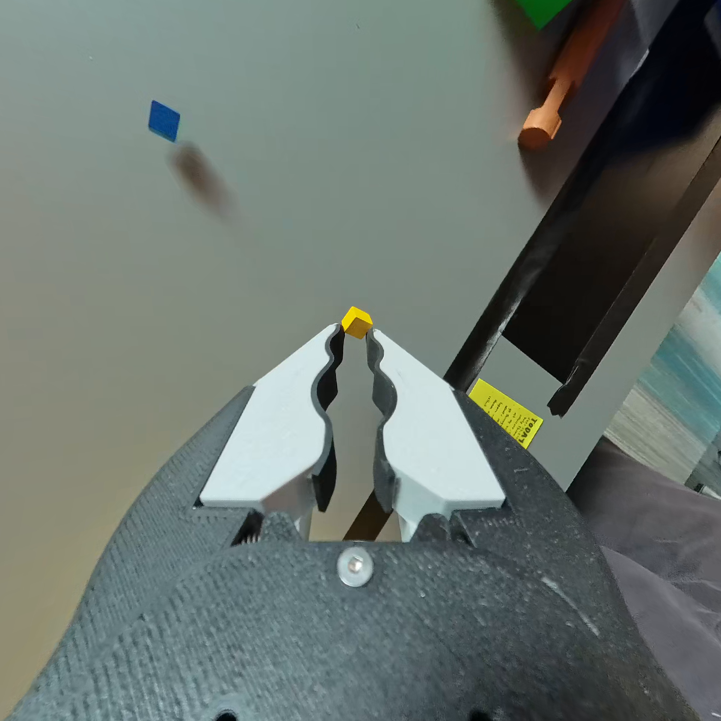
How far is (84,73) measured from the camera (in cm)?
12.4

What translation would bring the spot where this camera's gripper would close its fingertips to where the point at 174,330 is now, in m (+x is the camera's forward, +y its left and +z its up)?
(0.002, 0.095, 0.001)

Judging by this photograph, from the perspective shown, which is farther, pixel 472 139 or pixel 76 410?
pixel 472 139

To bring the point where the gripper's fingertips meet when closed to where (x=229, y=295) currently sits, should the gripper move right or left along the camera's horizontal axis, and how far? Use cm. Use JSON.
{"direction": "left", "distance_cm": 6.9}

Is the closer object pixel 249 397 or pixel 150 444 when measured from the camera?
pixel 249 397

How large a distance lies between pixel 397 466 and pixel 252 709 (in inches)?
1.74

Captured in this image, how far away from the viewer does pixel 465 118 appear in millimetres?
176

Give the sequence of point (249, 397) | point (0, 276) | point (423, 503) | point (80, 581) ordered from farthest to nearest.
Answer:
1. point (80, 581)
2. point (0, 276)
3. point (249, 397)
4. point (423, 503)

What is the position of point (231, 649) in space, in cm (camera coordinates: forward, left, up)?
(4.2, 1.8, -4.0)

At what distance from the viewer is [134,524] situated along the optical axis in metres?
0.060

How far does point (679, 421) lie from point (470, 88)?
220.2cm

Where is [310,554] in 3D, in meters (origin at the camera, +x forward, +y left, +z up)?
(0.052, 0.009, -0.033)

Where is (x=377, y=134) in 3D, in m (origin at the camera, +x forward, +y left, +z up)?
(0.163, -0.009, 0.122)

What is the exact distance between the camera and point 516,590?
47mm

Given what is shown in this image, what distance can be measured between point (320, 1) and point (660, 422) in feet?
7.033

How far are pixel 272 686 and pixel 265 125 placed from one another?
19.3 cm

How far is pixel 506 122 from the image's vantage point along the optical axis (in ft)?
0.603

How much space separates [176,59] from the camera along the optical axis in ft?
0.433

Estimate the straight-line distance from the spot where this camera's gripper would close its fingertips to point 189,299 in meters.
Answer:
0.088

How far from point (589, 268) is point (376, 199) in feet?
0.574

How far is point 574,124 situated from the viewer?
0.198 meters

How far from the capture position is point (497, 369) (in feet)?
0.733

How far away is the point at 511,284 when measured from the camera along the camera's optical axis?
0.211 m

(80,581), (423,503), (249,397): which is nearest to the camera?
(423,503)

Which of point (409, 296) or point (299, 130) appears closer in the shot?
point (299, 130)

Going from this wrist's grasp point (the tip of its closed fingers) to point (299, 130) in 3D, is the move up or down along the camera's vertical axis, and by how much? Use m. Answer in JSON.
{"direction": "up", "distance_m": 0.101}

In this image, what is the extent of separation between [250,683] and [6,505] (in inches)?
7.69
